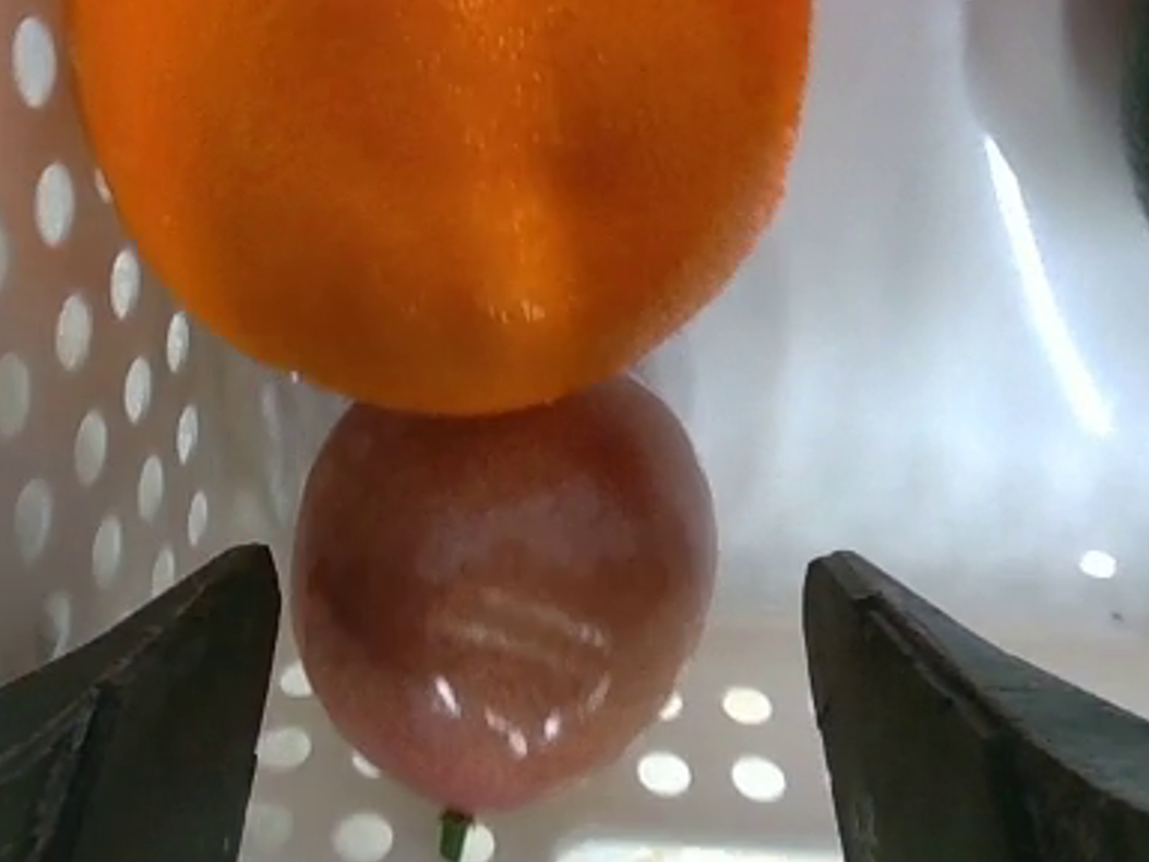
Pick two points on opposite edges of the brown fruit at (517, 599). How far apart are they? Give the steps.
Actual size: about 5.7 cm
Endpoints: (294, 623), (710, 579)
Apparent size = sqrt((710 - 294)^2 + (623 - 579)^2) = 418 px
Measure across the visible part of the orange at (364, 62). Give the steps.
Actual size: about 7.3 cm
Endpoints: (73, 62), (806, 62)
Apparent size = 806 - 73 = 733 px
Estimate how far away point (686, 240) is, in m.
0.116
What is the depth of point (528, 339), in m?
0.116
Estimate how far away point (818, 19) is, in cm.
16.3
